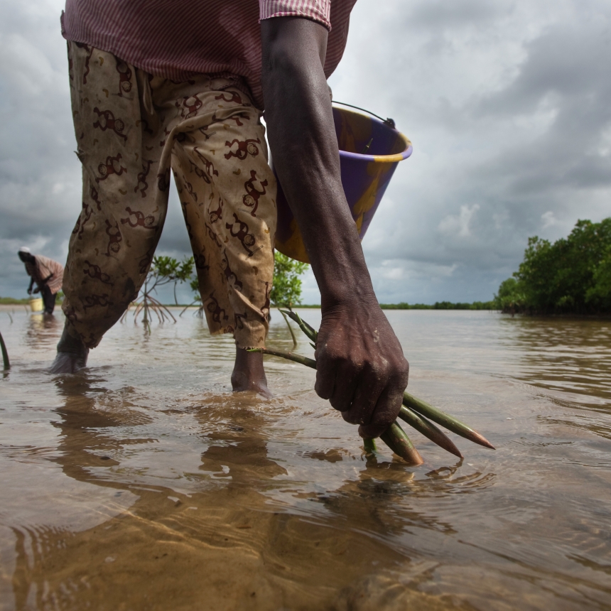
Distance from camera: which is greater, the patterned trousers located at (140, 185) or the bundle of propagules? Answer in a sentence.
The farther one is the patterned trousers.

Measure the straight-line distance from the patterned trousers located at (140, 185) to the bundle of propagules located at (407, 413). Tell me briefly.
Around 28 in, point to point.

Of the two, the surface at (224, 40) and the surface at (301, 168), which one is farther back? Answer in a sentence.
It would be the surface at (224, 40).

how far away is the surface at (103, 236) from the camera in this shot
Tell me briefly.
Estimated at 48 in.

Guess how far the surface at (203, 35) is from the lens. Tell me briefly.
Estimated at 43 in.

